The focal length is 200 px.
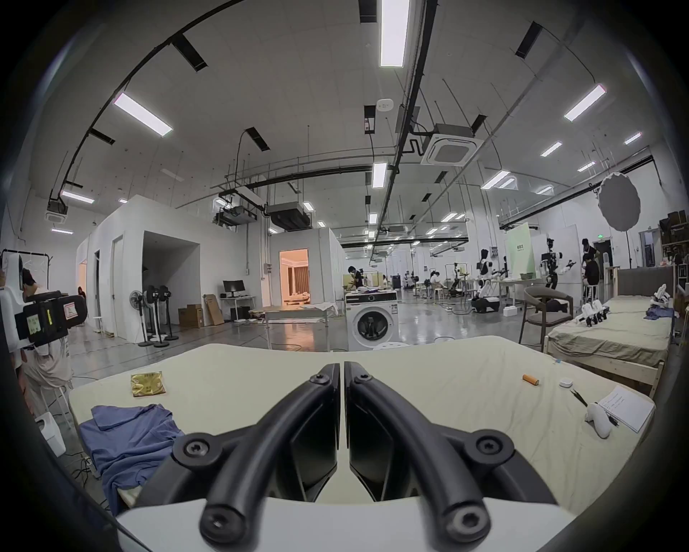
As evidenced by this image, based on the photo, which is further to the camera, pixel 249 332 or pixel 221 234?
pixel 221 234

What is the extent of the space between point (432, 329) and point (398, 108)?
5.359 m

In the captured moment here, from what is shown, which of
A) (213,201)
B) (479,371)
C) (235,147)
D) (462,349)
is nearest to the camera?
(479,371)

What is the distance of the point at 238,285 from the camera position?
5.933 meters

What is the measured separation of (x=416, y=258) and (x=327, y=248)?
3.808 m

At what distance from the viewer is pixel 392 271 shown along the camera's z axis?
27.421 ft

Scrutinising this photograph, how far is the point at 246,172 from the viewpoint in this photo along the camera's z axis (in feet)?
20.699

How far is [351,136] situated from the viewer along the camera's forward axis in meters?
5.202

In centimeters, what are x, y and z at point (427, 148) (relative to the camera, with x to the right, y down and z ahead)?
(152.5, -234.4, 307.2)

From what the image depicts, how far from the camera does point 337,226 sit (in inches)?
358.62

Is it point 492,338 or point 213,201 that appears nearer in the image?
point 492,338

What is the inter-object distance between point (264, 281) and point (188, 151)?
17.222ft

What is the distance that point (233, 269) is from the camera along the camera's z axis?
627.2 centimetres

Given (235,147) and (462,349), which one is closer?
(462,349)

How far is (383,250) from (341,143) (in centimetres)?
457.4

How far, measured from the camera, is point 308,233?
741.6 cm

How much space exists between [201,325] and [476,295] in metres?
7.263

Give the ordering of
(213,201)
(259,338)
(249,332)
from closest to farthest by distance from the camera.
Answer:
(259,338), (249,332), (213,201)

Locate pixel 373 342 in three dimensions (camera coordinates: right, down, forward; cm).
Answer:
(32.6, 75.9, 226.2)

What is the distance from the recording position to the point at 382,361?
951 mm

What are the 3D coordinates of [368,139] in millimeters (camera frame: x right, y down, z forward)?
(718, -4236, 5390)

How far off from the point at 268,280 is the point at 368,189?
5.867m

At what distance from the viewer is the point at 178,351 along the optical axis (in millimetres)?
2524
